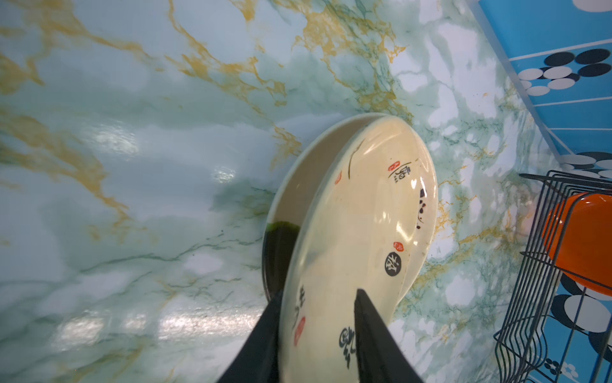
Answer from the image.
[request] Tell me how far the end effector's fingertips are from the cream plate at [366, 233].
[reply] 6.5 centimetres
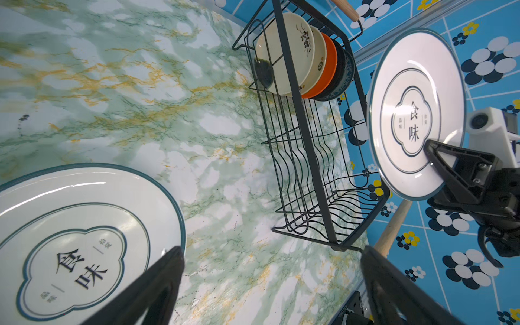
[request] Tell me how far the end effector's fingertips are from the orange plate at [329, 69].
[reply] 42.9 centimetres
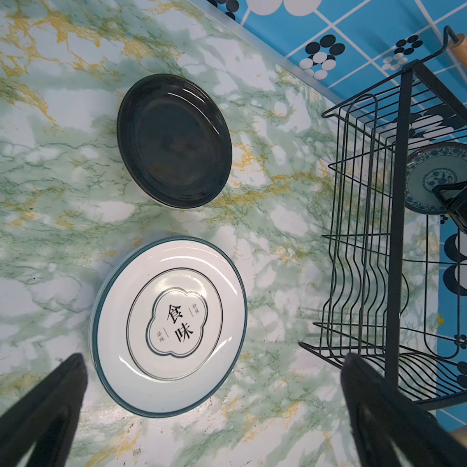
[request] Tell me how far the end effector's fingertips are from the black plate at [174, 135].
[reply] 27.9 centimetres
